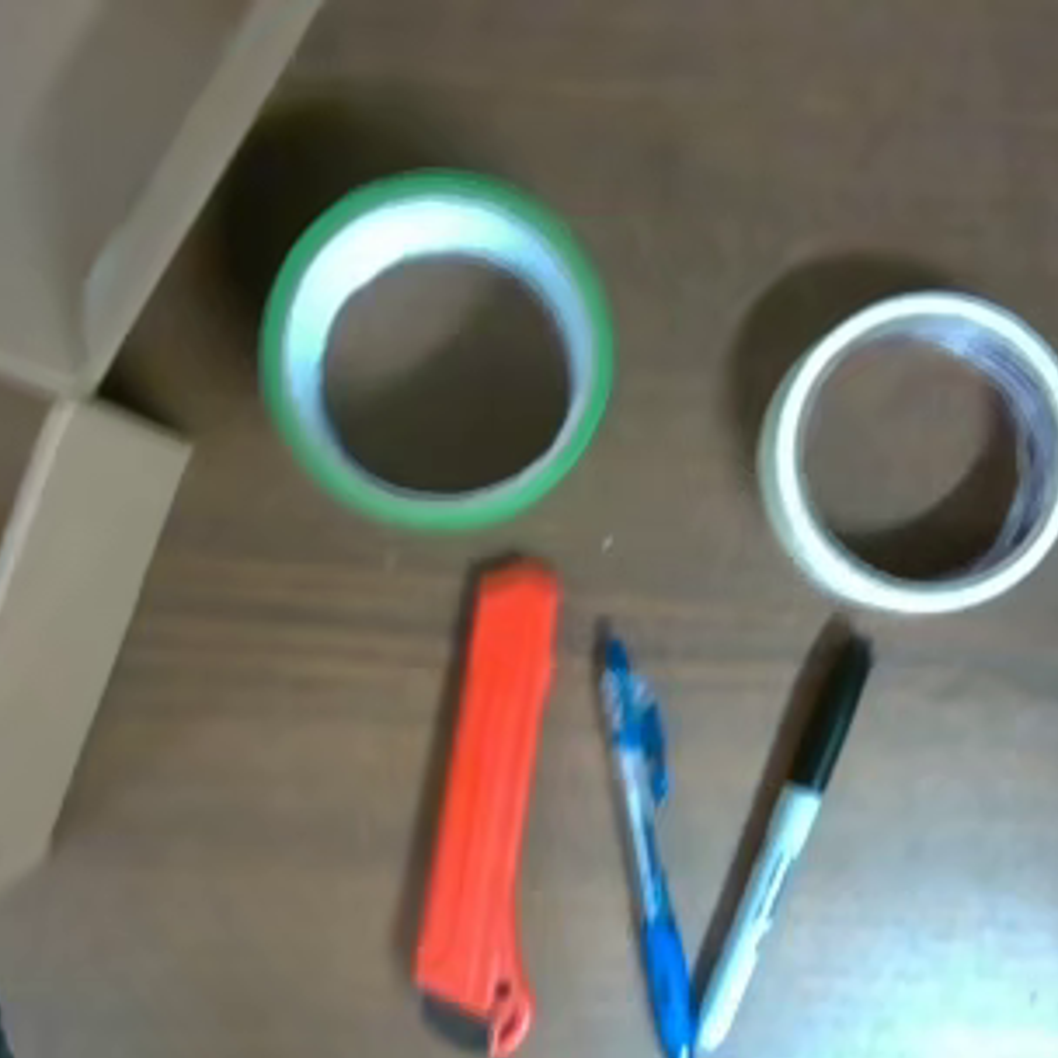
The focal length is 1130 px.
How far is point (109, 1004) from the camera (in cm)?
34.7
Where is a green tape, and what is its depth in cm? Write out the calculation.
Position in the image: (436, 214)
Edges: (358, 510), (516, 193)
Size in pixels = √((516 − 358)² + (510 − 193)²) = 354 px
Physical size ≈ 9.1 cm
Depth = focal length × physical size / size in pixels = 1130 × 9.1 / 354 = 29.0 cm
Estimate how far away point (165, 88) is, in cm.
33.0
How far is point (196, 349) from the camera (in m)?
0.336
